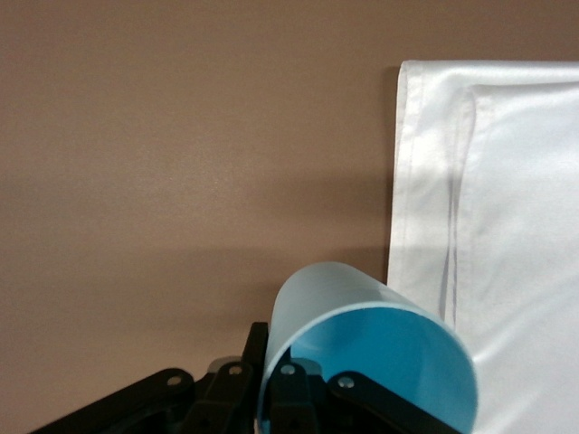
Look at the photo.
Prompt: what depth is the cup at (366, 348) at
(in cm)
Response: 19.1 cm

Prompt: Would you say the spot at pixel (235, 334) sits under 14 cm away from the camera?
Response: no

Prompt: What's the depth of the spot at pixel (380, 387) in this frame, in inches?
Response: 4.3 in

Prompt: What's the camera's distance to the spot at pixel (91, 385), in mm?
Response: 258 mm

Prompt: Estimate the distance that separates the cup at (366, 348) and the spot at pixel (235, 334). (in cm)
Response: 10.4 cm

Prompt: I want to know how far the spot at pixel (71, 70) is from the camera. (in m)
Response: 0.239 m

